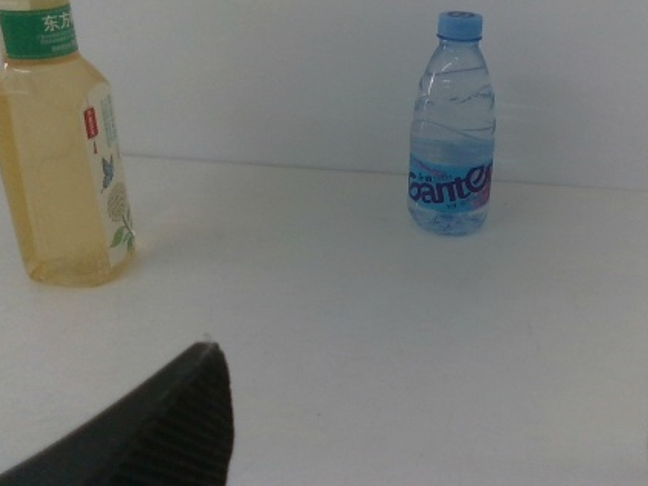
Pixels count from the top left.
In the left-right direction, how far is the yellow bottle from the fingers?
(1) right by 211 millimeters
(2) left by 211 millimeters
2

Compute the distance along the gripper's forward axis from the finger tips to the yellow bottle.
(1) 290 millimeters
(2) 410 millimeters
1

